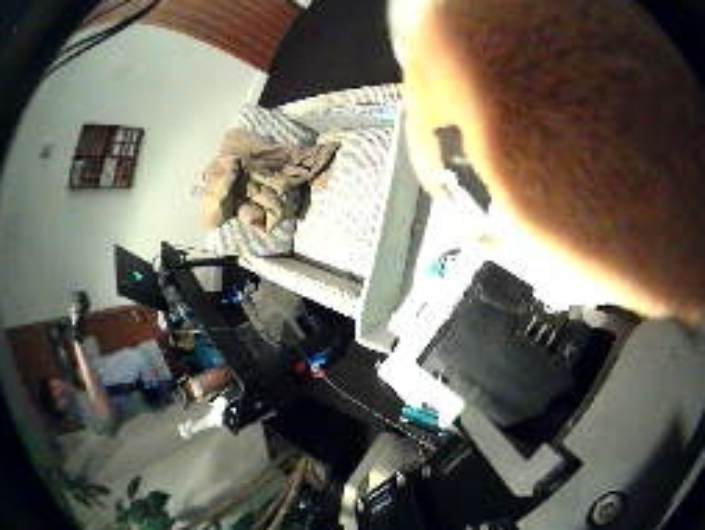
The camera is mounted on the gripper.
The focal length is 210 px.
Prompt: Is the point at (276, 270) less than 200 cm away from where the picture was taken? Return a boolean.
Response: True

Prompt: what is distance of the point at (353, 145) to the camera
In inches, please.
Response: 31.4

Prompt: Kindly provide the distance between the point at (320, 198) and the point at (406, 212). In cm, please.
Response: 65.3

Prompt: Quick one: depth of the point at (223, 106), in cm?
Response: 156.1

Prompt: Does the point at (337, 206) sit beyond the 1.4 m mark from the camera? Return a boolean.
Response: False

